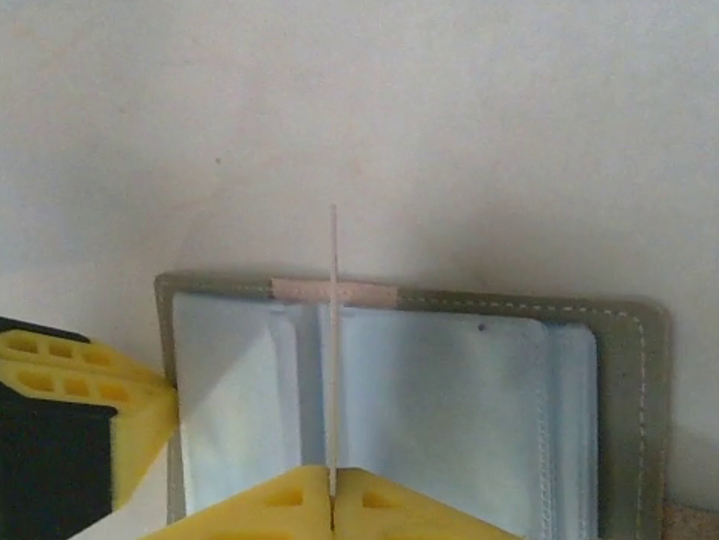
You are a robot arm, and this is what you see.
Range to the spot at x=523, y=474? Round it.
13 centimetres
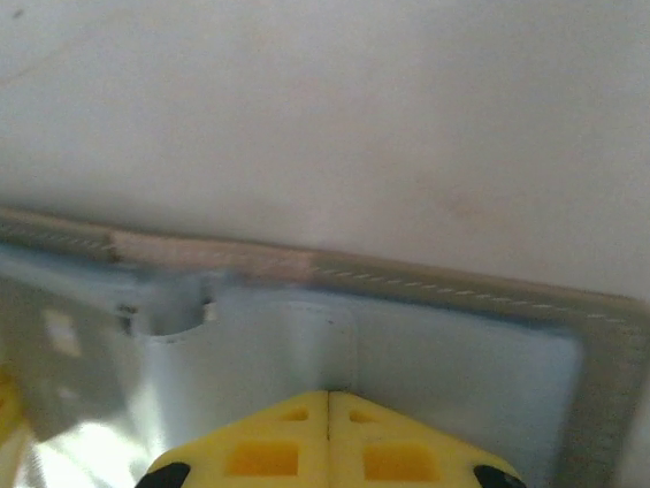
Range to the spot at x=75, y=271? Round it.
10 centimetres
